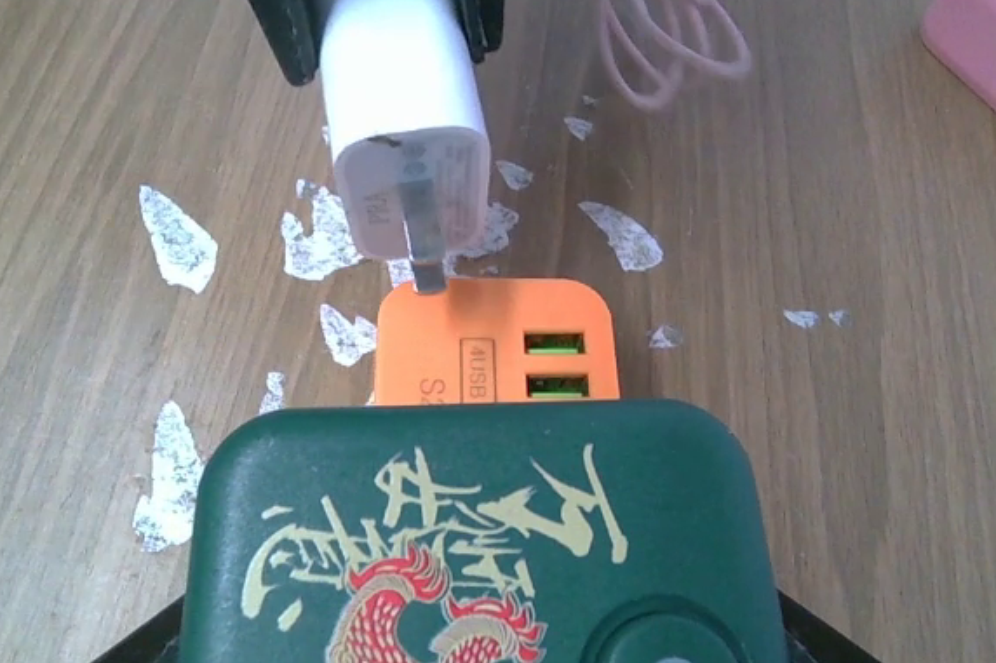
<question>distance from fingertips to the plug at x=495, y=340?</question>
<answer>5.8 cm.</answer>
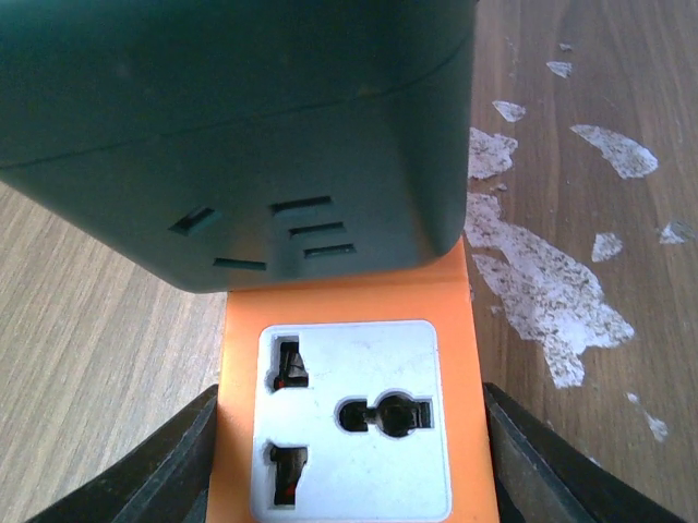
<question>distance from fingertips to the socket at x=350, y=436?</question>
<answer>2.4 cm.</answer>
